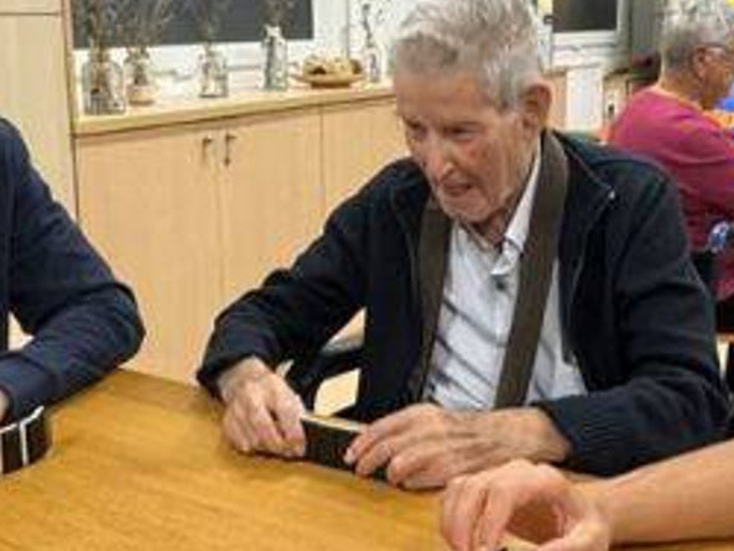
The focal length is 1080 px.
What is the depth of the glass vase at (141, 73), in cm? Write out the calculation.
Edge pixels: (139, 47), (142, 106)
Actual size ≈ 20.9 cm
Size in pixels = √((142 − 139)² + (106 − 47)²) = 59 px
Distance = focal length × actual size ÷ size in pixels = 1080 × 20.9 ÷ 59 = 382.6 cm
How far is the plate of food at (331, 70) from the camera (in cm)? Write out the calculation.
Edge pixels: (298, 71), (364, 73)
Actual size ≈ 27.0 cm
Size in pixels = √((364 − 298)² + (73 − 71)²) = 66 px
Distance = focal length × actual size ÷ size in pixels = 1080 × 27.0 ÷ 66 = 441.8 cm
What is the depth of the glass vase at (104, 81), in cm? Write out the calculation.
Edge pixels: (99, 47), (105, 115)
Actual size ≈ 22.5 cm
Size in pixels = √((105 − 99)² + (115 − 47)²) = 68 px
Distance = focal length × actual size ÷ size in pixels = 1080 × 22.5 ÷ 68 = 357.4 cm
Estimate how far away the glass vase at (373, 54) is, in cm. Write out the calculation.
Edge pixels: (369, 32), (378, 83)
Actual size ≈ 23.7 cm
Size in pixels = √((378 − 369)² + (83 − 32)²) = 52 px
Distance = focal length × actual size ÷ size in pixels = 1080 × 23.7 ÷ 52 = 492.2 cm
